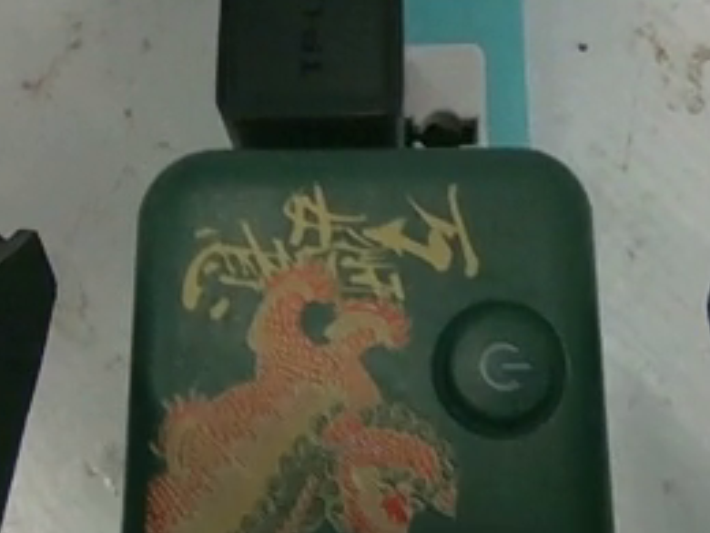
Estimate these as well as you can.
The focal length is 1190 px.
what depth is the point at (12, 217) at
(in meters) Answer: About 0.246 meters.
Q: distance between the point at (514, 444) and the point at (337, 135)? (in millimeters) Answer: ~50 millimeters
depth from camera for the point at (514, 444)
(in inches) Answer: That's 5.4 inches.
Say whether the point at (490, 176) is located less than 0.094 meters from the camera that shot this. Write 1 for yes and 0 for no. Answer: 0
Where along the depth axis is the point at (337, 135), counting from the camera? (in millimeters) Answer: Maybe 163 millimeters.
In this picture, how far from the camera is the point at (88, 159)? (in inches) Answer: It's about 9.7 inches away.
